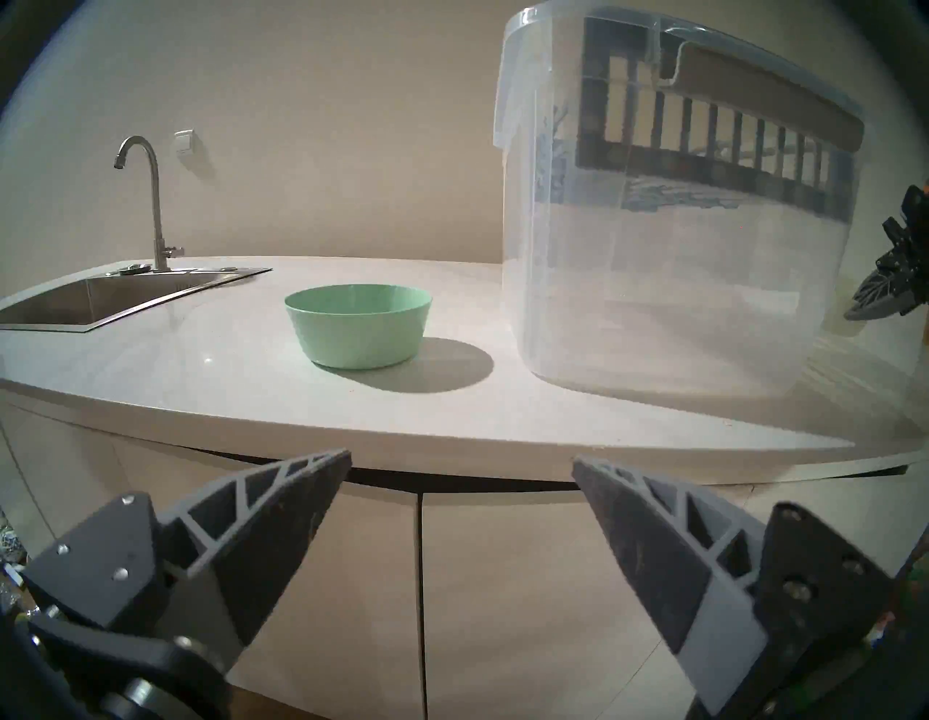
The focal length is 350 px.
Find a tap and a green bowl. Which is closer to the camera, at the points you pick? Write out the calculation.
Tap: at (162, 253), depth ≈ 68.8 cm
Green bowl: at (350, 326), depth ≈ 23.7 cm
Comparison: 23.7 < 68.8
Closer: green bowl
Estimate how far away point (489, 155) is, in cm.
104.3
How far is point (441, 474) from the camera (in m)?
0.20
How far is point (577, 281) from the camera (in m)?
0.22
